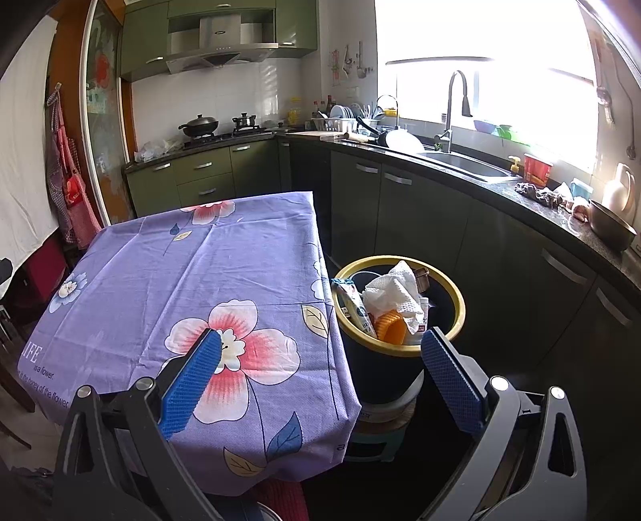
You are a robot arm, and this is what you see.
Query: How far back is the black pot at x=199, y=125 relative to the tall tap at x=450, y=111, as seen by the camera? Give it in inches. Round it.
Result: That's about 31 in.
Query: Compute the depth of the sink at x=465, y=164 in camera coordinates. Give it in inches. Round it.
Result: About 35 in from the camera.
Query: What distance is there between the table at x=160, y=281 and the orange cup at x=391, y=327? Give it in inches. Round it.
Result: approx 15 in
Query: How far is it from the small stool at x=377, y=441 over to the bin at x=457, y=305? Give it in inches. Round it.
Result: Somewhere around 17 in.
Query: Which one is farther, camera-wise: the small stool at x=377, y=441 or the point at x=161, y=195?
Result: Looks like the point at x=161, y=195.
